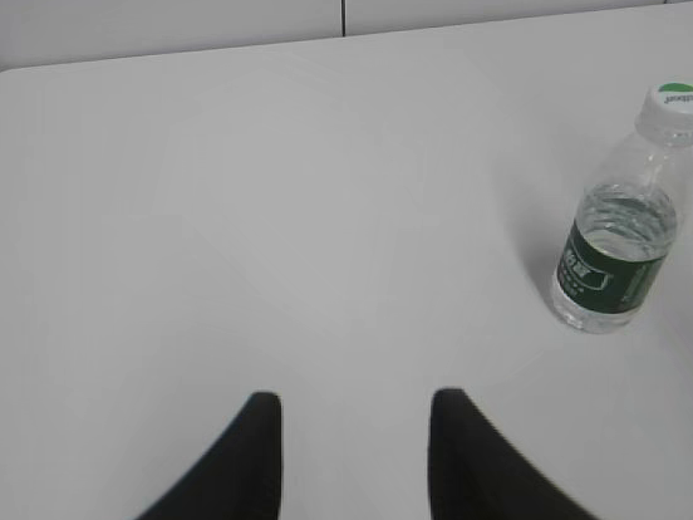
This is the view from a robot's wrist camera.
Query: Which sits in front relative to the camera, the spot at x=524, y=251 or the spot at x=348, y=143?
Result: Should be the spot at x=524, y=251.
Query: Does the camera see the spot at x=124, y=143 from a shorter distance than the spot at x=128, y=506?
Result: no
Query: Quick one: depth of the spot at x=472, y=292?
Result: 18.5 inches from the camera.
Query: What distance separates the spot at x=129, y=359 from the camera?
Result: It's roughly 17.4 inches from the lens.
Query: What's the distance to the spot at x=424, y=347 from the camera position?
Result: Roughly 17.2 inches.
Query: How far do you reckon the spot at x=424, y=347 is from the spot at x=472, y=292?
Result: About 2.5 inches.
